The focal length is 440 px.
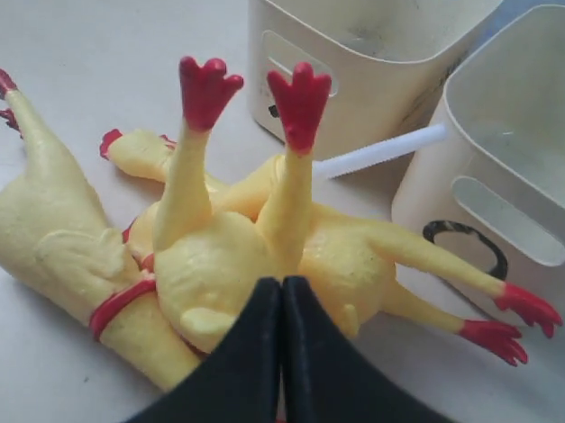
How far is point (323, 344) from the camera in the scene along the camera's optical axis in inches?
3.31

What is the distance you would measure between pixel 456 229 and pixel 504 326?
7.5 centimetres

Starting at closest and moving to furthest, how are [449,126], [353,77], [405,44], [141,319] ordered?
[141,319]
[449,126]
[353,77]
[405,44]

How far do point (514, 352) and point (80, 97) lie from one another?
44.8cm

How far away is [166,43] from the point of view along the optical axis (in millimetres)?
521

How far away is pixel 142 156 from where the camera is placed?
37.3cm

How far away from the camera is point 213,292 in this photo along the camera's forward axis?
0.739 feet

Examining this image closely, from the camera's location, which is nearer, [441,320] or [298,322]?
[298,322]

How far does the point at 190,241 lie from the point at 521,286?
24.3 cm

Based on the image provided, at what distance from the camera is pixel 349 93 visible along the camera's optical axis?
35.2 cm

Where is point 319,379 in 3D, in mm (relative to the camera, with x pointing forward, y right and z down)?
(72, 6, 27)

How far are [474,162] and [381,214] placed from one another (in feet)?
0.459

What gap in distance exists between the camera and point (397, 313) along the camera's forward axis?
356 millimetres

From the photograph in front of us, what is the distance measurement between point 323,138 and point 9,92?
0.829ft

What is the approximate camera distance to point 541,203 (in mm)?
271

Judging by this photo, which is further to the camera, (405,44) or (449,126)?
(405,44)

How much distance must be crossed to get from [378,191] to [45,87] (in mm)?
354

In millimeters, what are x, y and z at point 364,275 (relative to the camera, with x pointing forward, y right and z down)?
(292, 53, 42)

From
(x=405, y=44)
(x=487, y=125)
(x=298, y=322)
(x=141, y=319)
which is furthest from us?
(x=405, y=44)

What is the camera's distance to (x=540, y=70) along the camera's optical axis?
1.446 feet

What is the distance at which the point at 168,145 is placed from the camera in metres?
0.383

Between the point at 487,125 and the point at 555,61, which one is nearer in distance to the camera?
the point at 555,61

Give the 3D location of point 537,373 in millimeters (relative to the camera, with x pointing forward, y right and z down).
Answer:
(357, 199, 127)
